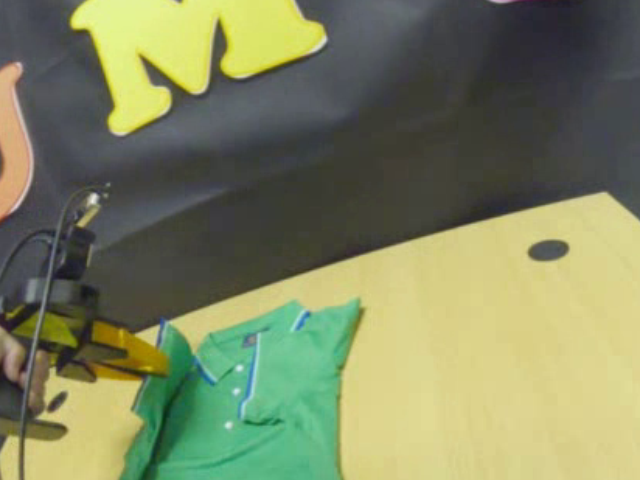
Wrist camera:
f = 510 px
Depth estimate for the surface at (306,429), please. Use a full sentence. The distance between the lens and the surface at (306,429) is 43.1 cm.
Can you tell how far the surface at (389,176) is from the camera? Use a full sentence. The camera sees the surface at (389,176) at a depth of 70.6 cm.
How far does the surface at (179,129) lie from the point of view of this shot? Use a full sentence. From the viewpoint of this photo, the surface at (179,129) is 70.9 cm away.
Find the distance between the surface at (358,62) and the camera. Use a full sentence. Measured from the camera, the surface at (358,62) is 63.8 cm away.
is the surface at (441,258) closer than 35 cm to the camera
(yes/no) No.
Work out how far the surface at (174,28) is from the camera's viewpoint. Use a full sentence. The surface at (174,28) has a depth from the camera of 65.0 cm.
